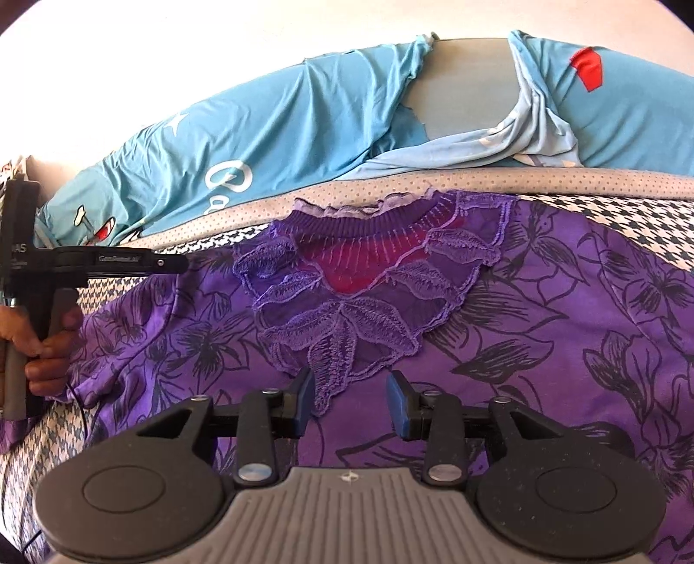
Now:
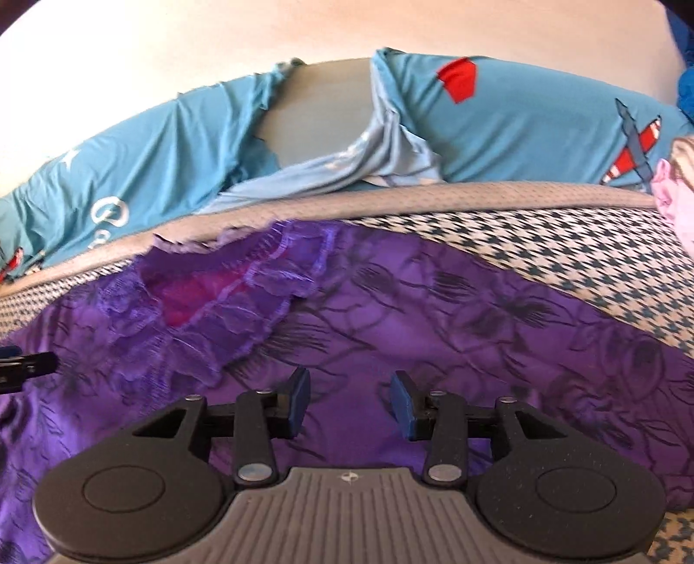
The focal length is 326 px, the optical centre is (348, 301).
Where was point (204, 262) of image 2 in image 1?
[366, 227]
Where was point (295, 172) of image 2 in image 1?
[447, 144]
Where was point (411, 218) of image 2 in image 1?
[559, 198]
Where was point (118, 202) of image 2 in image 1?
[241, 166]
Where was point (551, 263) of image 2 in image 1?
[680, 251]
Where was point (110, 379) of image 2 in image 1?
[266, 350]
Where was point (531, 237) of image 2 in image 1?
[661, 225]
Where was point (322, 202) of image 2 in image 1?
[476, 175]
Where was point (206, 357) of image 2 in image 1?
[396, 324]
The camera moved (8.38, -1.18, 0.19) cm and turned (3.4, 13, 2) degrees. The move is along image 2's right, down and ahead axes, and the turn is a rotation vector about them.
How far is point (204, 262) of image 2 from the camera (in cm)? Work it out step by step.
In image 1: (366, 227)
Lens distortion: too large to triangulate
Estimated depth: about 27.9 cm
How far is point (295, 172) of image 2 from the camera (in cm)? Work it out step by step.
In image 1: (447, 144)
Lens distortion: too large to triangulate
Estimated depth: about 32.3 cm
